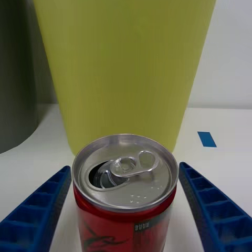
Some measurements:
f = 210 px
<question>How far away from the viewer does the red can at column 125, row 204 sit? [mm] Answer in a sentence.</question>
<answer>The red can at column 125, row 204 appears at a camera distance of 85 mm.</answer>
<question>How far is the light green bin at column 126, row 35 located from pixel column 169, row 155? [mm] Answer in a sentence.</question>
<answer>The straight-line distance between the light green bin at column 126, row 35 and pixel column 169, row 155 is 100 mm.</answer>
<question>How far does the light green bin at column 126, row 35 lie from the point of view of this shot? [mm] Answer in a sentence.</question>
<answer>The light green bin at column 126, row 35 appears at a camera distance of 156 mm.</answer>
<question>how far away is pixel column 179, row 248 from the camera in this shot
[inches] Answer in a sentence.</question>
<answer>The estimated depth of pixel column 179, row 248 from the camera is 6.9 in.</answer>
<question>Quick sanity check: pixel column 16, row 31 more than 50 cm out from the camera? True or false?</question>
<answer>False.</answer>
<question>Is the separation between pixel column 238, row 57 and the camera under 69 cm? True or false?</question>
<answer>True.</answer>
